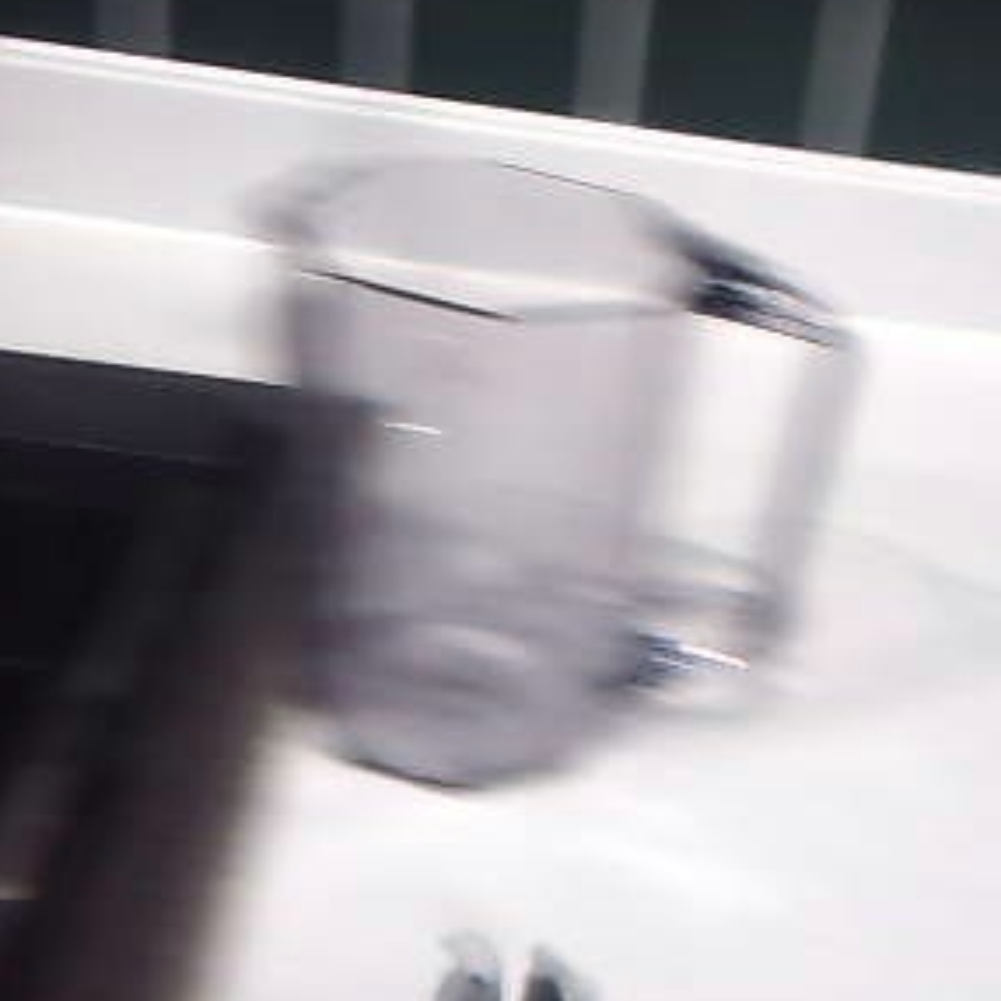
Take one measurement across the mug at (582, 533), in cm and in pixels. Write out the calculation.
Physical size: about 11.6 cm
Edge pixels: (561, 175), (596, 748)
Apparent size = sqrt((596 - 561)^2 + (748 - 175)^2) = 574 px
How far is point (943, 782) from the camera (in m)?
0.33
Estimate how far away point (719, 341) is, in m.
0.52
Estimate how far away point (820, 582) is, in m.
0.39
